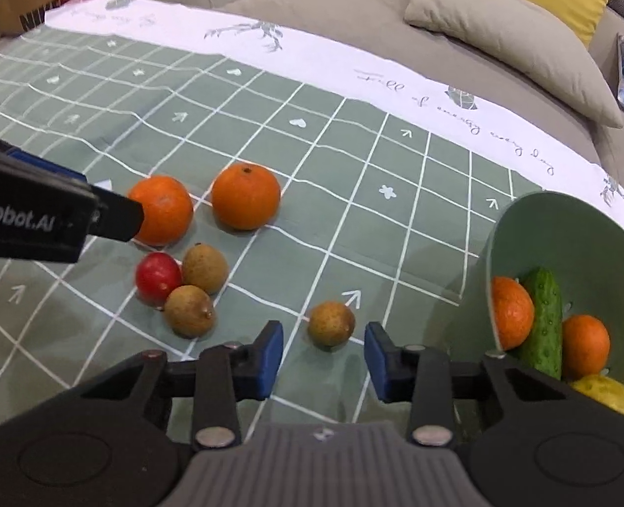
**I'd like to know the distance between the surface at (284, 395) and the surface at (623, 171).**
0.666 m.

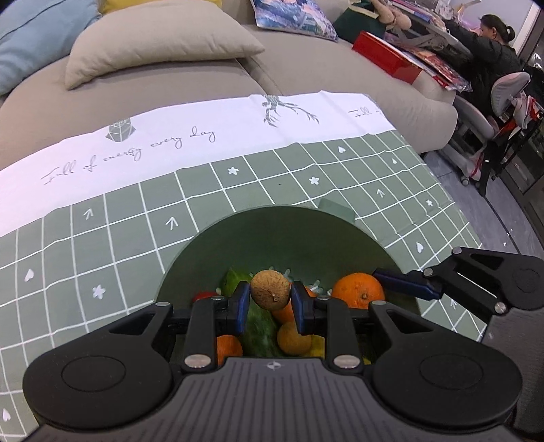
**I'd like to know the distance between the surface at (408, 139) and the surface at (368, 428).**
0.983 m.

